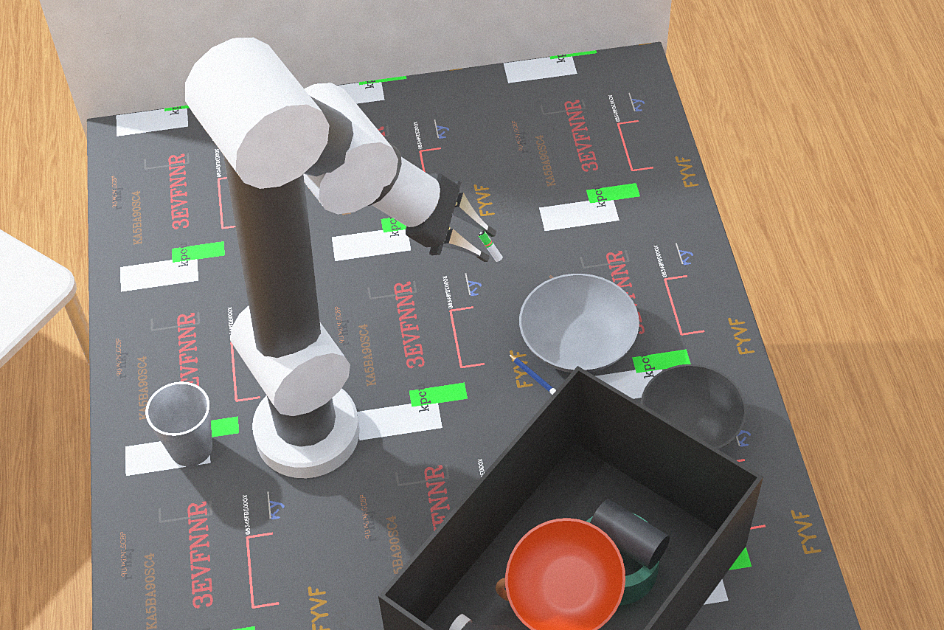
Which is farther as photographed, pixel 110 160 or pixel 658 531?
pixel 110 160

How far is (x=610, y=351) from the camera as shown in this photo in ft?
6.671

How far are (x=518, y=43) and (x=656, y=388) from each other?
26.34 inches

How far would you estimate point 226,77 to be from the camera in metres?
1.472

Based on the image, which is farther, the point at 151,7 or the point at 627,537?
the point at 151,7

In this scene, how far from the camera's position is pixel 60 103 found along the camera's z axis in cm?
358.3

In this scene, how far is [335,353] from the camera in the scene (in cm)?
178.2

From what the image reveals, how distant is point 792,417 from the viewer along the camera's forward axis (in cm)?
300.3

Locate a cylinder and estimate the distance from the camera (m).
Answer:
(631,533), 1.770 m

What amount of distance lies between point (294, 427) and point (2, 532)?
124.9 centimetres

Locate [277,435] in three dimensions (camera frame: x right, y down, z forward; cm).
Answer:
(-25.0, 15.5, 193.8)

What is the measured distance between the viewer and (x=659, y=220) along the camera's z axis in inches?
85.74

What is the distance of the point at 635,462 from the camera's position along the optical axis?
1888 millimetres

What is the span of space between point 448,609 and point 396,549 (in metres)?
0.106

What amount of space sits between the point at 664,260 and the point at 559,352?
0.221 m

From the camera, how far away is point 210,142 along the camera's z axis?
2.295 m

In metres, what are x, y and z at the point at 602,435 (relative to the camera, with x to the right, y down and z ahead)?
(0.164, 0.152, 1.895)
